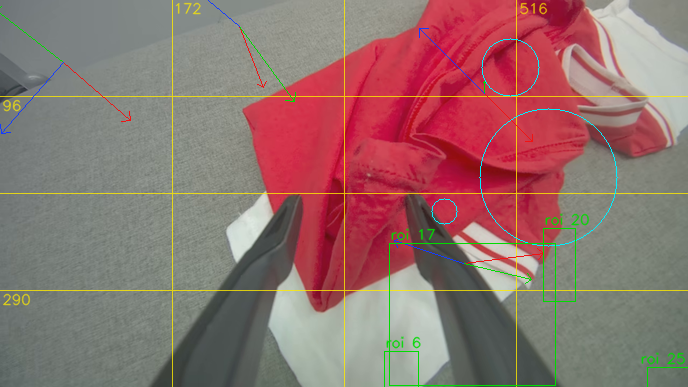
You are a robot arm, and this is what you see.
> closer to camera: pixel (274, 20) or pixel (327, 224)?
pixel (327, 224)
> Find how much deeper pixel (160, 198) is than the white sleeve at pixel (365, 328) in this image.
0.036 metres
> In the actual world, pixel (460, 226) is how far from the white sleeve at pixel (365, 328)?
0.075 metres
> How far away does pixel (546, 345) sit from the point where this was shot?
0.135 metres
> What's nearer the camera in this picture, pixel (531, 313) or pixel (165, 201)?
pixel (531, 313)
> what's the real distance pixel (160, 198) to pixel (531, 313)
0.238 metres
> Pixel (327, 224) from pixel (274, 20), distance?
0.243 metres
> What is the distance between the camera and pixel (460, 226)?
0.140 metres
